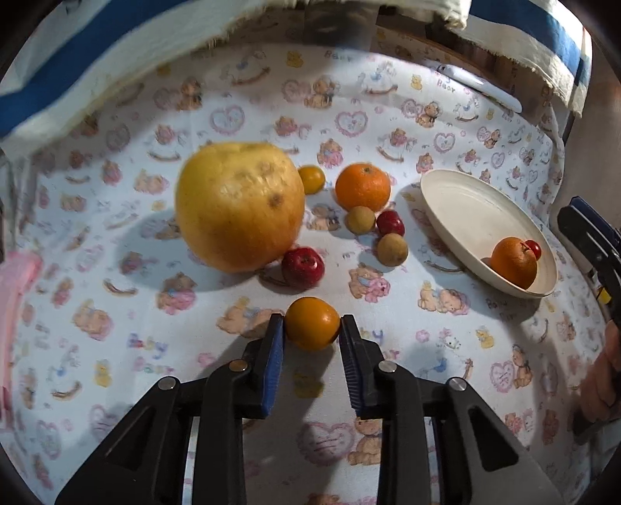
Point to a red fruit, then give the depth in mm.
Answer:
[302,267], 144 mm

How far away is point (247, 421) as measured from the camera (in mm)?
97

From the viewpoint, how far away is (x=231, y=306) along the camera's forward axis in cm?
14.1

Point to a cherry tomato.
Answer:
(535, 248)

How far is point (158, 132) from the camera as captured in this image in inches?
7.43

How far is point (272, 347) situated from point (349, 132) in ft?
0.77

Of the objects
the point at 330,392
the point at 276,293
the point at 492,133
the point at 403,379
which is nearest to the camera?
the point at 403,379

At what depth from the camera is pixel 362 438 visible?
95 mm

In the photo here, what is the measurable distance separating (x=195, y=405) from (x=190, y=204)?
0.10 m

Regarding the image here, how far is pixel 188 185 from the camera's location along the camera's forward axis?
113 millimetres

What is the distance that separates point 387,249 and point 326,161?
0.14 m

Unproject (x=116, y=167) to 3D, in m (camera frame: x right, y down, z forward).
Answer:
(-0.224, -0.107, 0.194)

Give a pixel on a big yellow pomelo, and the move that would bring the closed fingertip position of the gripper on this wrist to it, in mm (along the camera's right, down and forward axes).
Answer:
(238, 206), offset (-35, -61, -17)

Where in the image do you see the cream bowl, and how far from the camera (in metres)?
(458, 202), 0.239 metres

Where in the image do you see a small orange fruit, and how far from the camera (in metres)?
(312, 322), 0.109 metres

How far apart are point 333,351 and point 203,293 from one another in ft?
0.30

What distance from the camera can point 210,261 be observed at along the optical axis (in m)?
0.13

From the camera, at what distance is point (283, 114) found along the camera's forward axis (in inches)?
8.20

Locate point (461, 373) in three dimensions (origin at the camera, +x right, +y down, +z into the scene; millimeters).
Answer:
(98, 74, 118)

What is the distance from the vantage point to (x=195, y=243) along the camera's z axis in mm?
125

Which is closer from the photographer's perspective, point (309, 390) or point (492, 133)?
point (309, 390)

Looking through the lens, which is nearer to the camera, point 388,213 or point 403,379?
point 403,379
